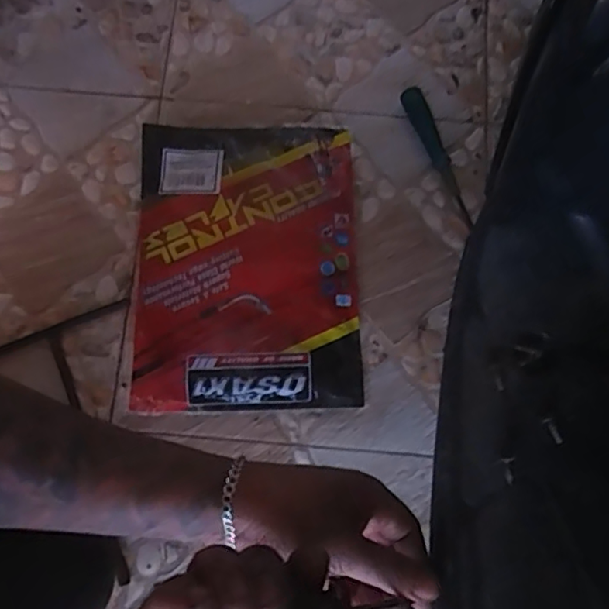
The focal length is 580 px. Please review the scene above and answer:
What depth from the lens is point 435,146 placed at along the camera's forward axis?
0.689 metres

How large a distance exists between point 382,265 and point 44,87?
45.8 centimetres

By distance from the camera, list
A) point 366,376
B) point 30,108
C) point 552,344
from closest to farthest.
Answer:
point 552,344 → point 366,376 → point 30,108

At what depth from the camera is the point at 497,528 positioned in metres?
0.340

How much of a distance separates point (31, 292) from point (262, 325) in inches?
10.18

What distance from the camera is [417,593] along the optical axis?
0.318 meters

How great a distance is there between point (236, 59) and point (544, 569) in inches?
24.83

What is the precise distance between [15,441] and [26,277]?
416 millimetres

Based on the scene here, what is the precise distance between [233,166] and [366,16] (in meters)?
0.263

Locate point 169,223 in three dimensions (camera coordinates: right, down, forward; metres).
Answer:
(-0.151, -0.090, 0.652)

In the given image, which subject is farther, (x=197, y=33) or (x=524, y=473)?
(x=197, y=33)

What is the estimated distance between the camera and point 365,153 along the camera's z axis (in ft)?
2.262

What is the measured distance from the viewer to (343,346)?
0.629 metres

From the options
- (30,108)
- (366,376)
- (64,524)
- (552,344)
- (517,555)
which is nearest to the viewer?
(64,524)

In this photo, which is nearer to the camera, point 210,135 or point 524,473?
point 524,473

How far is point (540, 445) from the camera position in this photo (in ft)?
1.185

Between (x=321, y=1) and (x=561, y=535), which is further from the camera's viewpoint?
(x=321, y=1)

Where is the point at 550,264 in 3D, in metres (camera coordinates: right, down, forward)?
(0.163, -0.026, 0.387)

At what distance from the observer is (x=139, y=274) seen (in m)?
0.645

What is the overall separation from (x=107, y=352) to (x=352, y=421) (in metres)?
0.273

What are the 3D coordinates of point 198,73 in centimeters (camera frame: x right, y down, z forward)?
(-12.9, -28.1, 71.1)

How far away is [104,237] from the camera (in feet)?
2.165

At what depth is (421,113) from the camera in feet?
2.267
